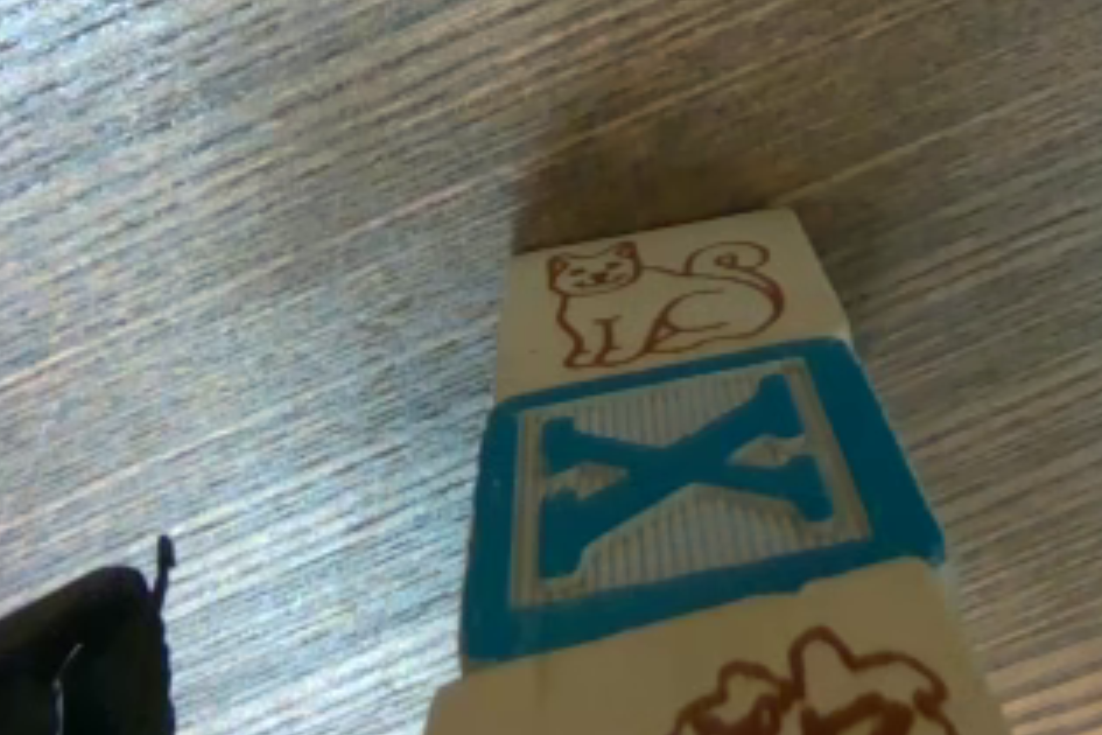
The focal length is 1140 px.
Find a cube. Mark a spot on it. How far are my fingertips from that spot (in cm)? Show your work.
Where the fingertips would meet: pixel (711, 624), depth ~ 9.5 cm
Cube: pixel (694, 484), depth ~ 7.6 cm
Forward = object depth - fingertip depth = 7.6 - 9.5 = -1.9 cm
Right of the fingertips ~ -0.1 cm
Down from the fingertips ~ -1.6 cm
Distance = sqrt(forward**2 + right**2 + down**2) = sqrt((-1.9)**2 + (-0.1)**2 + (-1.6)**2) = 2.5 cm
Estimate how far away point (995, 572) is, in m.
0.145
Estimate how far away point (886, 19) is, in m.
0.116
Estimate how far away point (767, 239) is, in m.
0.113
